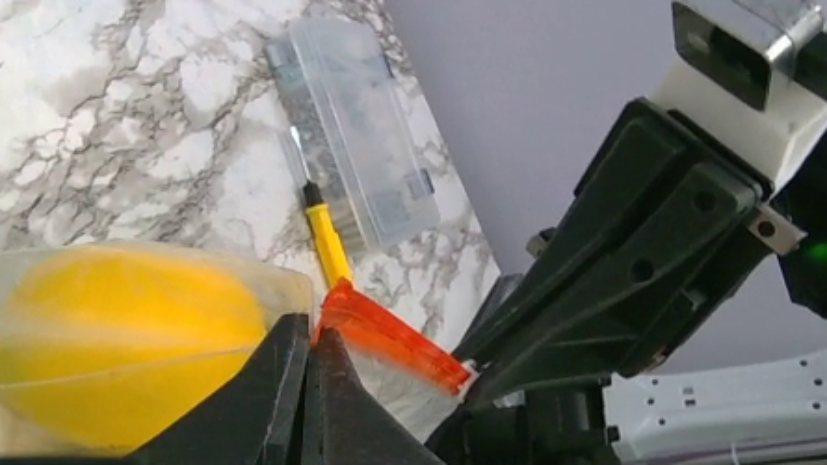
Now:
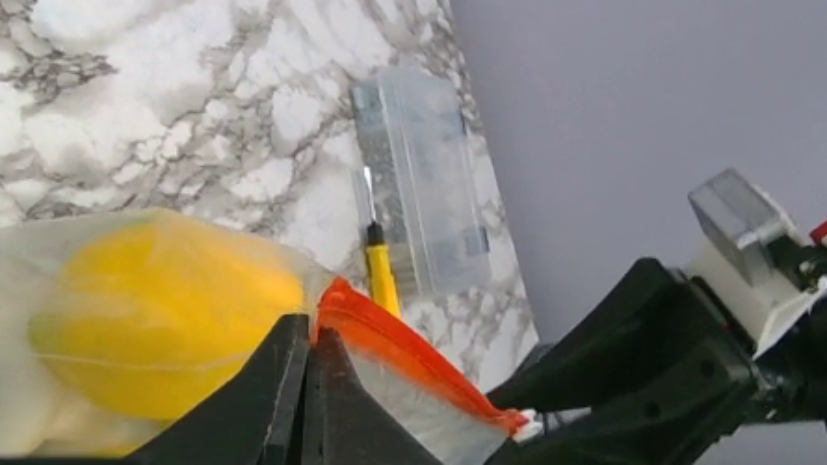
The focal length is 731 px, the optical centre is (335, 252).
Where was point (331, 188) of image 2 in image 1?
[258, 154]
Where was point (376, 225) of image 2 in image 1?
[312, 185]
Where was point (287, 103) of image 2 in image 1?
[196, 72]
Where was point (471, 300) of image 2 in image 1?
[424, 244]
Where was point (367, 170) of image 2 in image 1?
[293, 129]
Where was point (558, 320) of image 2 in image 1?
[517, 250]
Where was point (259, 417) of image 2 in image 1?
on the gripper
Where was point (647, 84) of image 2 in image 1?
out of view
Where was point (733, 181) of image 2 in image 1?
moved
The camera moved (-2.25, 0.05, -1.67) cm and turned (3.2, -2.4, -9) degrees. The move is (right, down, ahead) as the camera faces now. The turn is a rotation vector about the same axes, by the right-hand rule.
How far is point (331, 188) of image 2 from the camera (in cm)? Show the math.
In image 1: (258, 154)
Lens distortion: small
Without the rotation = (258, 154) rotated by (-3.2, 2.4, 9) degrees = (302, 187)
Parallax in x = 302 - 331 = -29 px
Pixels from centre = 302 - 335 = -33 px
Depth = (focal length × move right - pixels from centre × move ahead) / parallax = (731 × (-2.25) - (-33) × (-1.67)) / (-29) = (-1644.75 - 55.11) / (-29) = -1699.86 / (-29) = 58.6 cm
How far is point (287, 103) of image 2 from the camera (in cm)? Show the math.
In image 1: (196, 72)
Lens distortion: small
Without the rotation = (196, 72) rotated by (-3.2, 2.4, 9) degrees = (255, 99)
Parallax in x = 255 - 287 = -32 px
Pixels from centre = 255 - 335 = -80 px
Depth = (focal length × move right - pixels from centre × move ahead) / parallax = (731 × (-2.25) - (-80) × (-1.67)) / (-32) = (-1644.75 - 133.6) / (-32) = -1778.35 / (-32) = 55.6 cm
